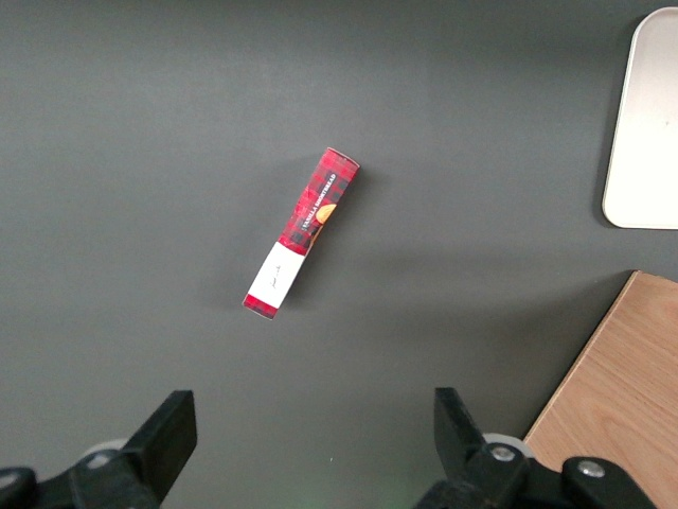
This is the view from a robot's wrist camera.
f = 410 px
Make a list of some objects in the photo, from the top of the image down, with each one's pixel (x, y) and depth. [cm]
- red plaid box: [335, 171], 46.9 cm
- white tray: [641, 190], 55.7 cm
- wooden board: [618, 402], 52.2 cm

